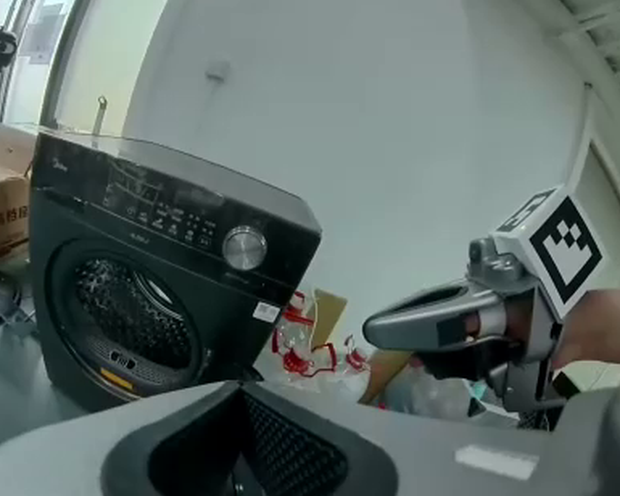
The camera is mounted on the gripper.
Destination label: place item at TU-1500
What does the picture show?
A black front-loading washer or dryer stands by a white wall, with clear containers with red parts beside it and a hand-held gripper with a black-and-white marker on the right.
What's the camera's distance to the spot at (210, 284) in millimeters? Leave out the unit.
360
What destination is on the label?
The label gives the destination as TU-1500.
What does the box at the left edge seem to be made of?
Brown cardboard.
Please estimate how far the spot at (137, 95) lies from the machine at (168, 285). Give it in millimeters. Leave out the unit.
1058
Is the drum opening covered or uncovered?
The drum opening is uncovered, with its inside in view.
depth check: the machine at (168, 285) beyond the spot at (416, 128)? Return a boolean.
False
